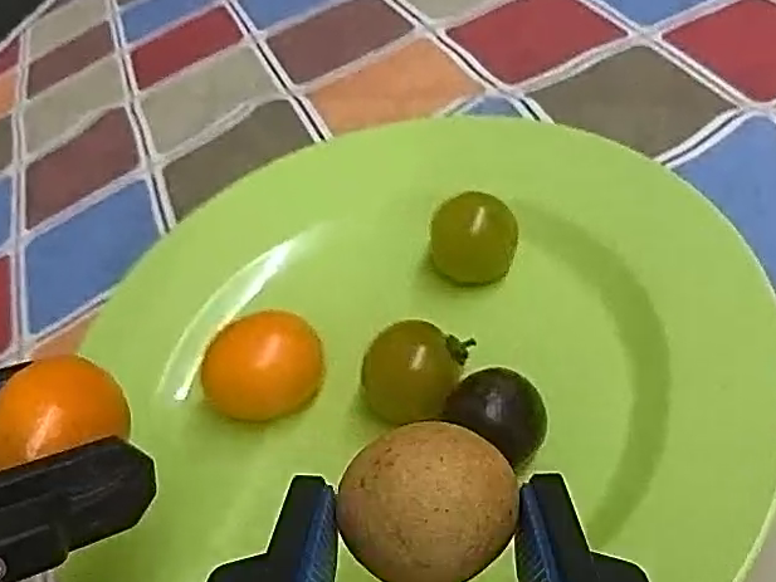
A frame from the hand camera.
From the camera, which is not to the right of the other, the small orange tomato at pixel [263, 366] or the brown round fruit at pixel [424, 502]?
The small orange tomato
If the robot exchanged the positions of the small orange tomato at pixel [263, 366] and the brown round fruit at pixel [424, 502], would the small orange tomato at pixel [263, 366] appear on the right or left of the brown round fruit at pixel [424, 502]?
Right
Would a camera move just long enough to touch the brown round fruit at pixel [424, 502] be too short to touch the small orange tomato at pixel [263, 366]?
Yes
